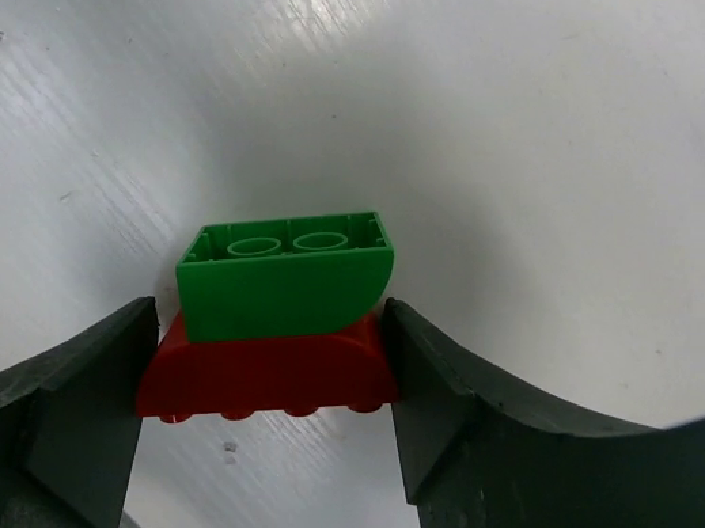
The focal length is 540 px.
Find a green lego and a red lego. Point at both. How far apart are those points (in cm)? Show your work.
Green lego: at (309, 274), depth ≈ 10.9 cm
Red lego: at (299, 376), depth ≈ 11.4 cm
Offset across the image ≈ 2.2 cm
Depth offset = 11.4 - 10.9 = 0.5 cm
Straight-line distance = √(offset across the image² + depth offset²) = √(2.2² + 0.5²) = 2.3 cm
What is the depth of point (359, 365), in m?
0.113
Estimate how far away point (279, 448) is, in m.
0.163
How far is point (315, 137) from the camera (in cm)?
13.6
